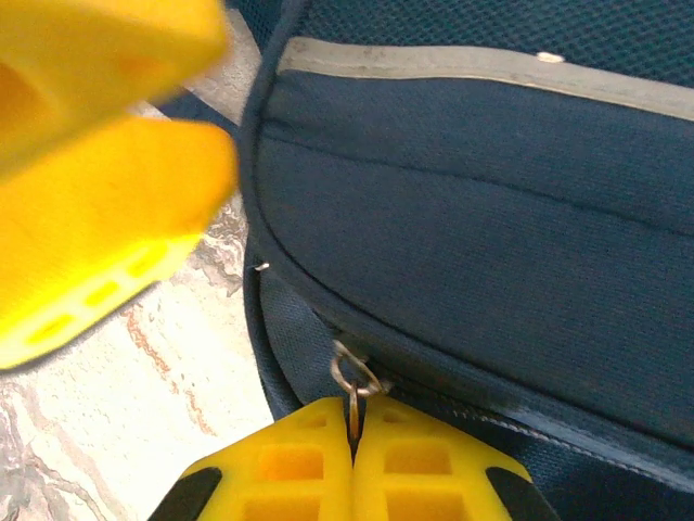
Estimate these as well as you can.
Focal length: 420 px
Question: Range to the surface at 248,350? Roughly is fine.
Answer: 27 centimeters

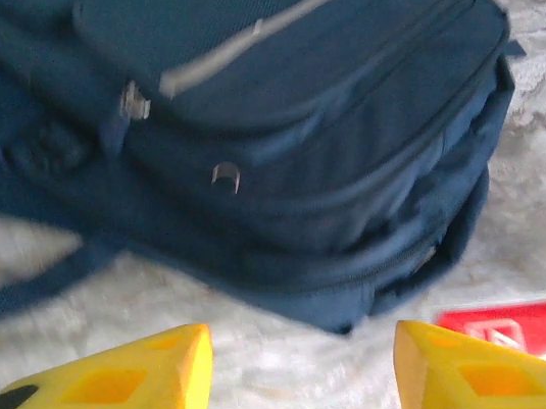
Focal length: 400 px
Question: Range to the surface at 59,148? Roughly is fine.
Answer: 24 centimeters

